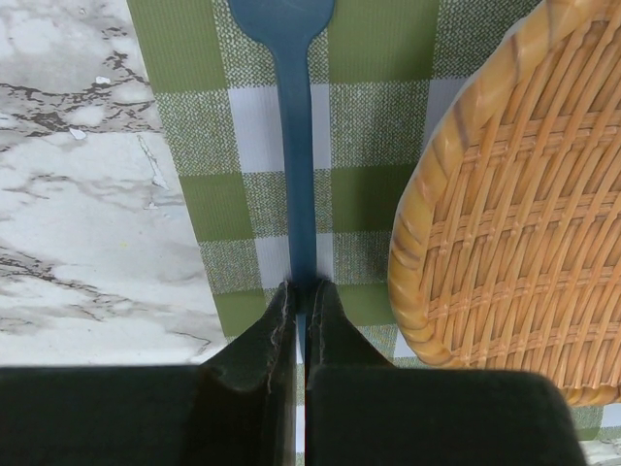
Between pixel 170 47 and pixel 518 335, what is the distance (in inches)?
5.60

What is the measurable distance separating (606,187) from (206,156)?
112 mm

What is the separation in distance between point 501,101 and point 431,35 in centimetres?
2.7

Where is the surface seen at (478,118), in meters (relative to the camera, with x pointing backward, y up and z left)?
(-0.083, 0.023, -0.034)

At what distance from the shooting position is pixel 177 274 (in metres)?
0.147

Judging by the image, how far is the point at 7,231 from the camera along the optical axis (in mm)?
134

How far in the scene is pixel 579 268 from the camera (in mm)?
133

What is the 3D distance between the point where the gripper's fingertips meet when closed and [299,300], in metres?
0.027

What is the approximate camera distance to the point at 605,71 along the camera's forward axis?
0.285 ft

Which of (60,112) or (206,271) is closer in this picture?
(60,112)

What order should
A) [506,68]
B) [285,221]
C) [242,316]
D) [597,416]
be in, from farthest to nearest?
[597,416]
[242,316]
[285,221]
[506,68]

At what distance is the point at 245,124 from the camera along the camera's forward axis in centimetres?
11.0

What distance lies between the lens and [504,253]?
124mm

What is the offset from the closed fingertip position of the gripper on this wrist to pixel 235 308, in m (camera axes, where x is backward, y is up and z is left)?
(-0.005, -0.007, 0.027)

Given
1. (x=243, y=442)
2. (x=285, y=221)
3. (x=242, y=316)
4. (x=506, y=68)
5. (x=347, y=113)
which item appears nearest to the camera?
(x=243, y=442)

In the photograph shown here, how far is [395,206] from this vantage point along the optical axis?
0.128 meters

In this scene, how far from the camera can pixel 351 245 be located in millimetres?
137

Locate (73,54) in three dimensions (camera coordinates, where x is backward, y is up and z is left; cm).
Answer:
(-10.1, 4.2, 5.5)

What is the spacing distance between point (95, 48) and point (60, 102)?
0.059ft

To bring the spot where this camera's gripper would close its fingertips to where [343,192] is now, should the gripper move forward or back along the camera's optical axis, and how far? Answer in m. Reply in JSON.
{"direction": "back", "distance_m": 0.025}

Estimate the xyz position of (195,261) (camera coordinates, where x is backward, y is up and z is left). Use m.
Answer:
(-0.143, -0.010, 0.039)

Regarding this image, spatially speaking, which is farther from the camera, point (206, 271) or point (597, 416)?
point (597, 416)

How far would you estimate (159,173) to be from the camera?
0.121 m

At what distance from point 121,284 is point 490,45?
13.6 centimetres

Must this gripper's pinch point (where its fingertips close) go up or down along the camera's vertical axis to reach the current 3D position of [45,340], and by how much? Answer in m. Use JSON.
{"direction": "down", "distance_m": 0.022}

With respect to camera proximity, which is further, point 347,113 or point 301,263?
point 301,263
